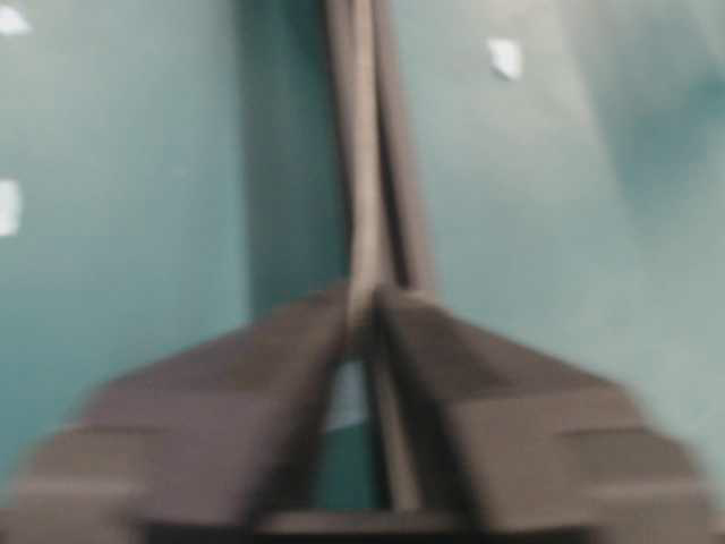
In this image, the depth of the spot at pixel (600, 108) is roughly 28 cm.
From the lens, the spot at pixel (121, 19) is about 25 cm away.
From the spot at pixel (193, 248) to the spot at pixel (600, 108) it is 17 cm.
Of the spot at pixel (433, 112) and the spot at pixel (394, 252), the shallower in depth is the spot at pixel (394, 252).
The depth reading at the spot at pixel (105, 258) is 21 cm.
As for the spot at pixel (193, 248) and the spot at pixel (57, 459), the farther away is the spot at pixel (193, 248).
